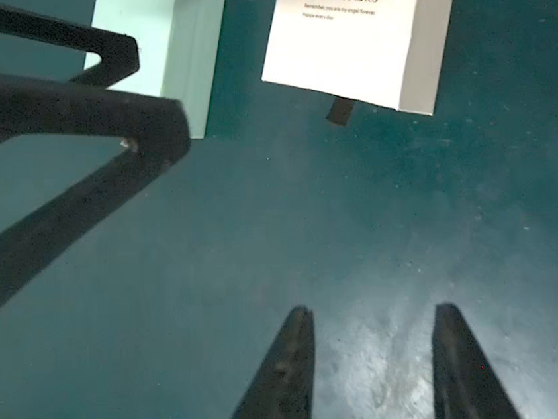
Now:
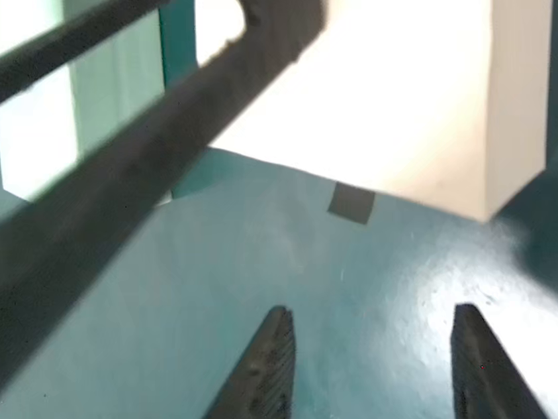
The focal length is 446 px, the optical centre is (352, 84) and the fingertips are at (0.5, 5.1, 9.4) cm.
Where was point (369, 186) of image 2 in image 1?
[351, 98]
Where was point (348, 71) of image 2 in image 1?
[353, 45]
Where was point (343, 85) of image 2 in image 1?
[350, 51]
